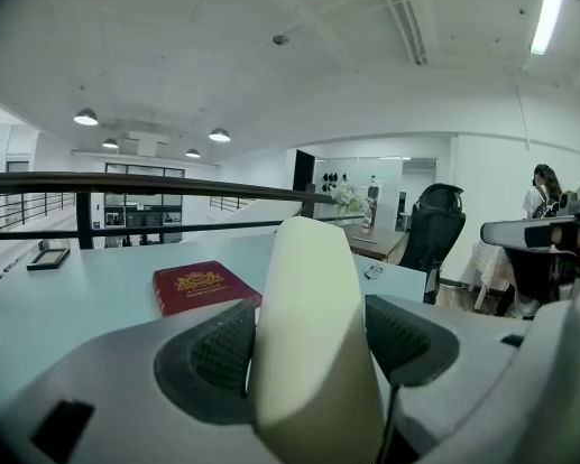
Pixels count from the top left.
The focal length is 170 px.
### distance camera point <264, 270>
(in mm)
514 mm

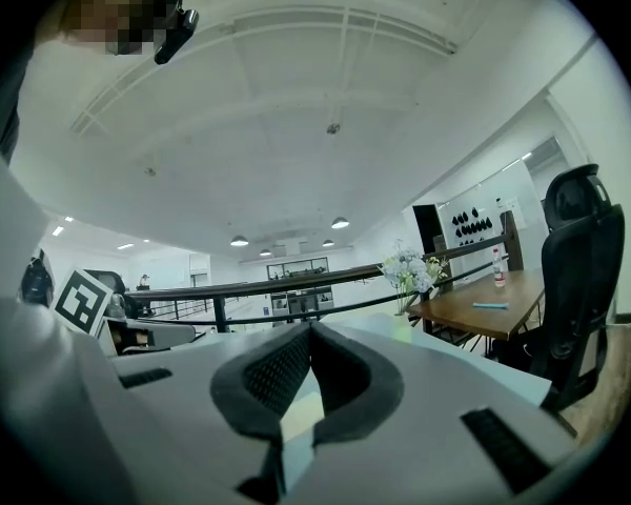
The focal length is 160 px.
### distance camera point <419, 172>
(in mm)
2369 mm

